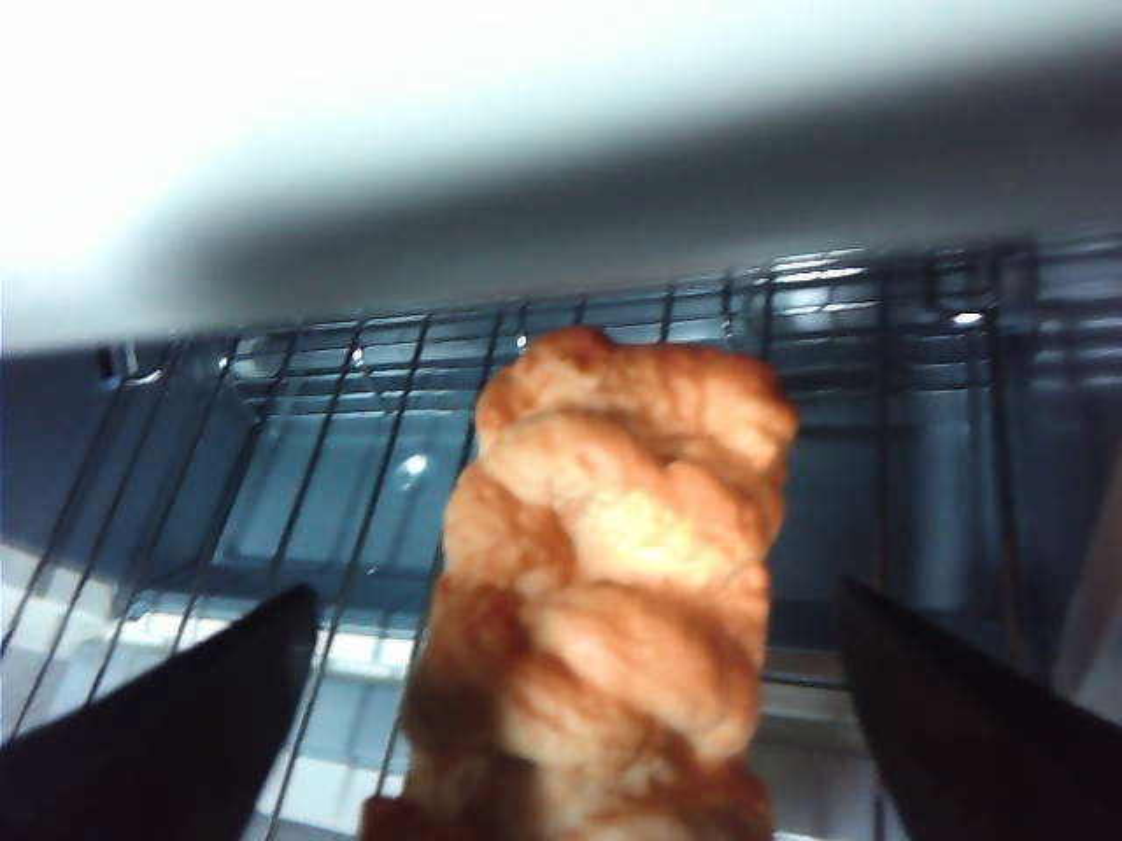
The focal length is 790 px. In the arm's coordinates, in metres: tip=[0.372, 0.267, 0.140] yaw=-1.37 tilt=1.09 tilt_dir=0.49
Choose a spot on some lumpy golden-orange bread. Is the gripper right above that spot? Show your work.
Lumpy golden-orange bread: at (582, 696)
Where the gripper would land: (581, 607)
Offset right in the picture ≈ 0.007 m
Offset up in the picture ≈ -0.018 m
Picture right, in the arm's axes = (cos(yaw), sin(yaw)) = (cos(-1.37), sin(-1.37)) = (0.199, -0.980)
Picture up, in the arm's axes = (-sin(yaw), cos(yaw)) = (0.980, 0.199)
Move = offset right × picture right + offset up × picture up = 0.007 × (0.199, -0.980) + (-0.018) × (0.980, 0.199) = (-0.016, -0.010) m
Goal = tip + move = (0.372, 0.267) + (-0.016, -0.010) = (0.356, 0.257) m
Length of the move = √((-0.016)² + (-0.010)²) = 0.019 m
Lined up (within 0.02 m)? 0.019 < 0.02, so yes
